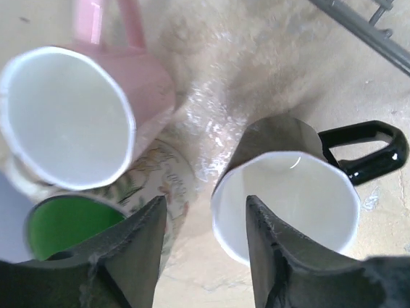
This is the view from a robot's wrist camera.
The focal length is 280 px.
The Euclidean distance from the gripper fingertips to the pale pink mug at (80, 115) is 0.110 meters.
